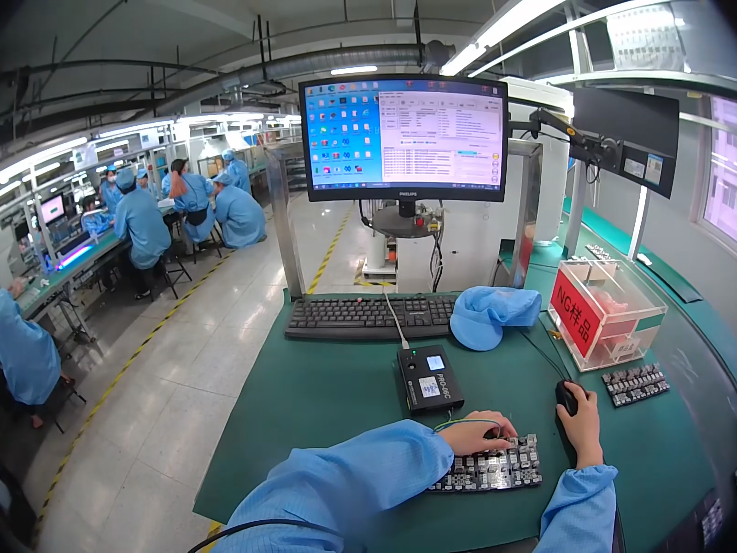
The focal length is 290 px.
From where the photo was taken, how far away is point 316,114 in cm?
51.0

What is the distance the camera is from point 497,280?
1.06 metres

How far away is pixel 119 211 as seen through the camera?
1.55 m

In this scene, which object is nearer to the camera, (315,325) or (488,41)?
(315,325)

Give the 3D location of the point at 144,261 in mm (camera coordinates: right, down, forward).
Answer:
(-1909, -125, 1876)

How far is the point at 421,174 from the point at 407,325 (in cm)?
33.9

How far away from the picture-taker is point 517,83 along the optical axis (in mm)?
740

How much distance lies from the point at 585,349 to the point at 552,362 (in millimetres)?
91

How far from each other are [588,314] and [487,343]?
25.0 centimetres

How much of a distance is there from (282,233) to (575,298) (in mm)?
760

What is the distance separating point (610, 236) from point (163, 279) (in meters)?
3.65

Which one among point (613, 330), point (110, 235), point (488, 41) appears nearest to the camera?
point (613, 330)

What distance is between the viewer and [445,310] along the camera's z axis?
68.4 cm

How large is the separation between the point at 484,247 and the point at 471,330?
52.2 cm

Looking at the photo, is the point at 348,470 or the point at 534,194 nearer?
the point at 348,470

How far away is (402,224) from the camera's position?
60.9cm

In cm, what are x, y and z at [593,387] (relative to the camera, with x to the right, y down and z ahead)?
(49.5, 24.4, 44.2)

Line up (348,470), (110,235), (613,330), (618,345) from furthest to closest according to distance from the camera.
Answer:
(110,235)
(613,330)
(618,345)
(348,470)

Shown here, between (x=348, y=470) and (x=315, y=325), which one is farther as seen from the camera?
(x=315, y=325)

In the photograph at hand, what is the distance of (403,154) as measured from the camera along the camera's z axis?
0.54 metres

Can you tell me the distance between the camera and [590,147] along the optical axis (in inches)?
22.37

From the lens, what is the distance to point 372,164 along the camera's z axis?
55.8 centimetres

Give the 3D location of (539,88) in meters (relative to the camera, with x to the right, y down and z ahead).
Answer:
(0.632, -0.684, 0.730)
